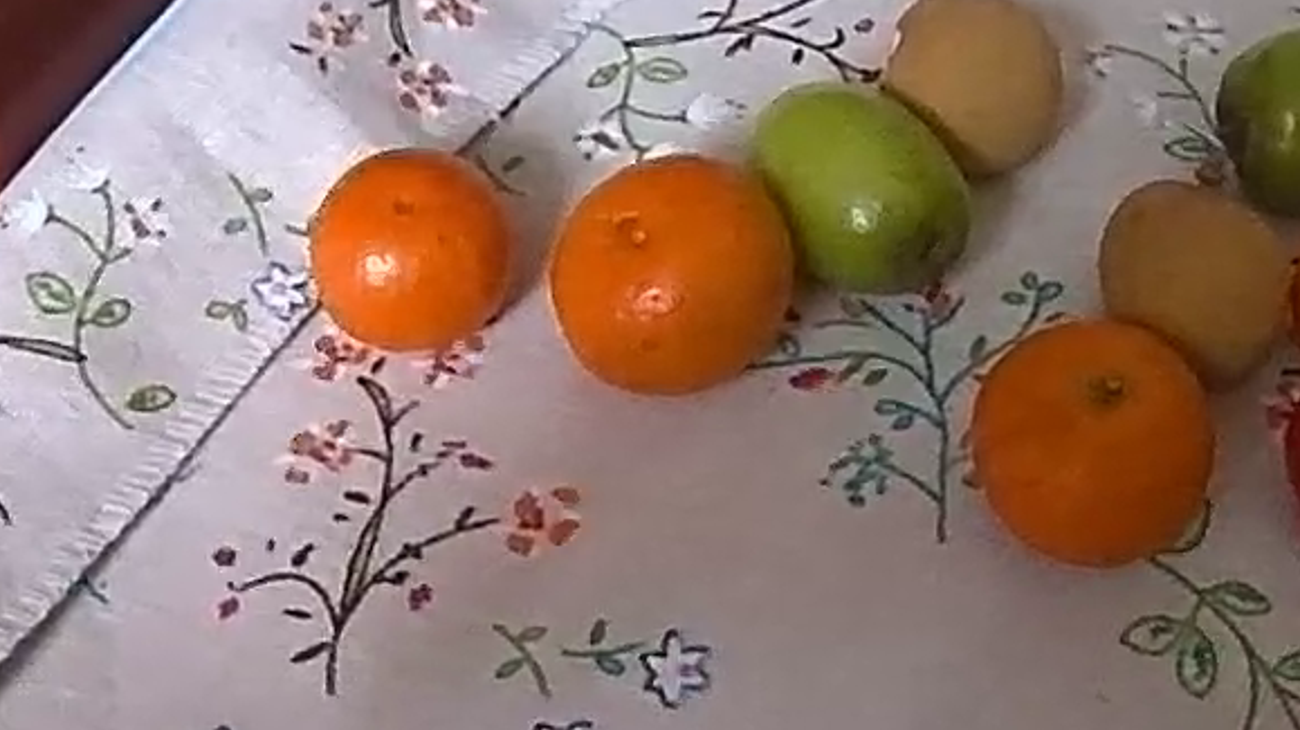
Before I do anything, I need to know how wide the orange near column 1096, row 423 is. Answer in meters. Return JSON. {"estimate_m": 0.032}
What is the distance between the camera and the orange near column 1096, row 423, in meters? Return JSON. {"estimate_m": 0.203}
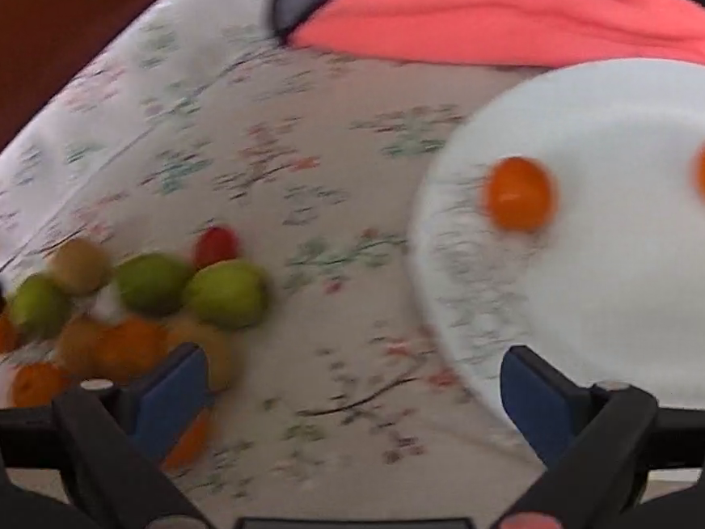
What is the distance between the camera and the orange near column 520, row 200, in meters? Return JSON. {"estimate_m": 0.227}
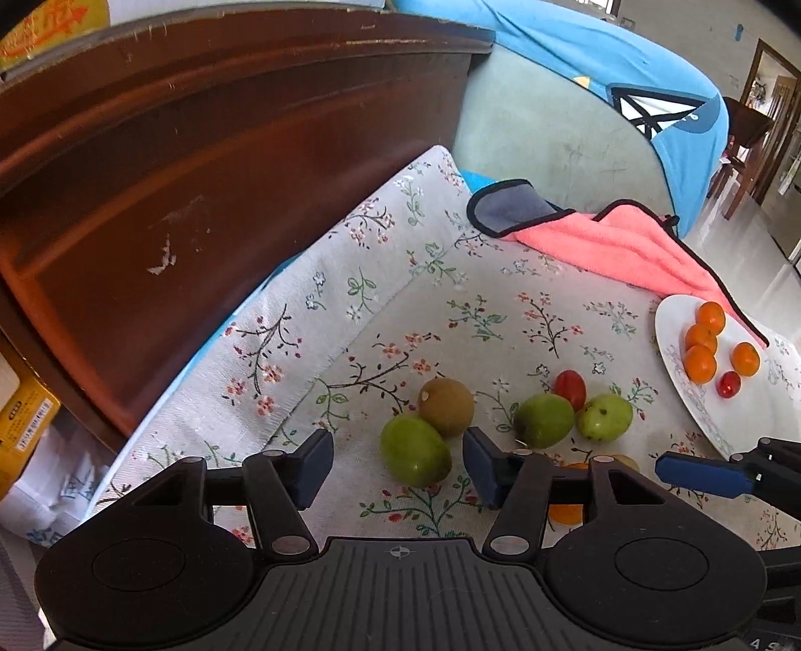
What is the distance between the camera and the blue garment near column 657, row 91, in meters? Return JSON. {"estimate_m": 0.257}
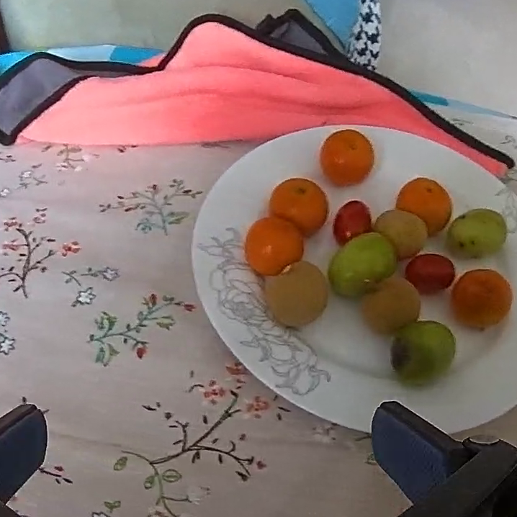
What is the distance between the camera and the green fruit near column 359, row 265, in meters? Return JSON. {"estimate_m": 0.253}
